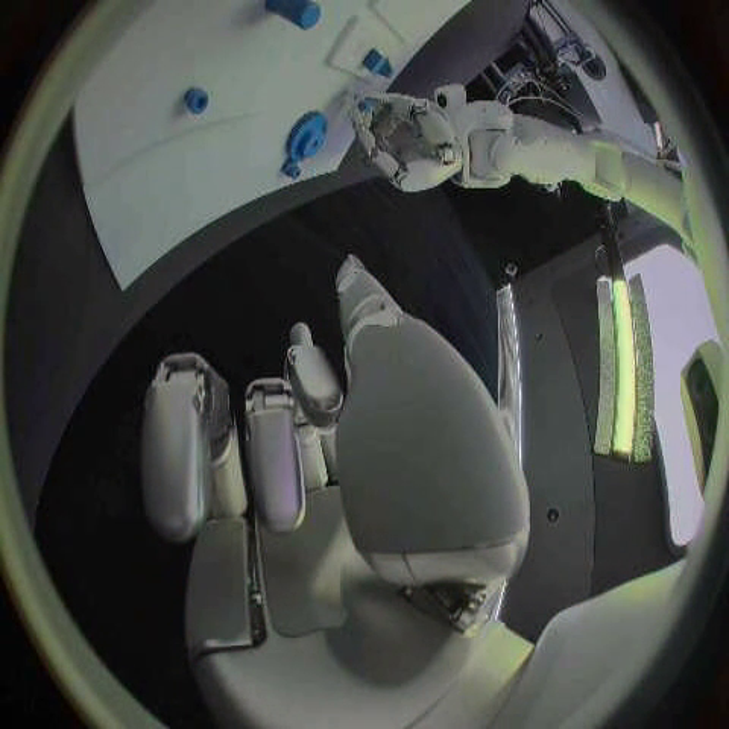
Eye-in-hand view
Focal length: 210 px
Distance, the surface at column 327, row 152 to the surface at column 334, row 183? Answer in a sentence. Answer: The distance from the surface at column 327, row 152 to the surface at column 334, row 183 is 202 mm.
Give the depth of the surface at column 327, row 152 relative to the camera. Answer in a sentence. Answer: The camera is separated from the surface at column 327, row 152 by 270 mm.
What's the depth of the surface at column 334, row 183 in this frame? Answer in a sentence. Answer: The depth at the surface at column 334, row 183 is 450 mm.
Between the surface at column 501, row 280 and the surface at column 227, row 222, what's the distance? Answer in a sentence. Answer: From the surface at column 501, row 280 to the surface at column 227, row 222 it is 3442 mm.
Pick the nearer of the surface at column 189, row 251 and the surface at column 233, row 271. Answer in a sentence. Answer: Measured from the camera, the closer of the surface at column 189, row 251 and the surface at column 233, row 271 is the surface at column 189, row 251.
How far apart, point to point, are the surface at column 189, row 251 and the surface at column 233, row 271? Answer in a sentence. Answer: The surface at column 189, row 251 and the surface at column 233, row 271 sit about 77 mm from each other.
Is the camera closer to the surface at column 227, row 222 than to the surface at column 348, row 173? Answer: yes
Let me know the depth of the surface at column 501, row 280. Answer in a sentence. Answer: Measured from the camera, the surface at column 501, row 280 is 2604 mm away.
